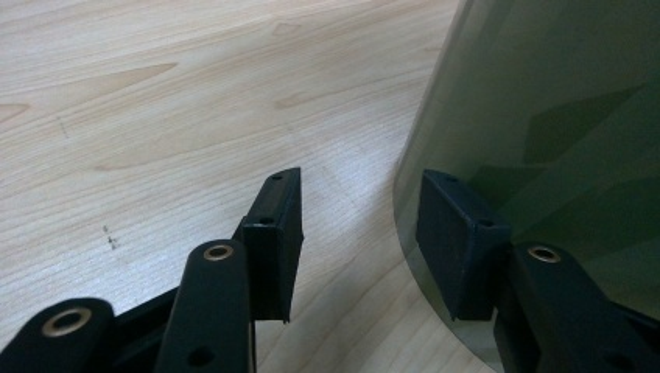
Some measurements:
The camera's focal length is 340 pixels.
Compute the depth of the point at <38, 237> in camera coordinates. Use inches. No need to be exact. 5 in.
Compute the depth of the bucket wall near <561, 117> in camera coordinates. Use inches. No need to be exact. 3 in.
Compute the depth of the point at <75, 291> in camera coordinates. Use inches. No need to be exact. 5 in.
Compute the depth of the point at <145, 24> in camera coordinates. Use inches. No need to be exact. 8 in.
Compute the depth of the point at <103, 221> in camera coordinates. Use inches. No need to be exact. 6 in.
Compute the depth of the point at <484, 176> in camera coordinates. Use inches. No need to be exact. 4 in.
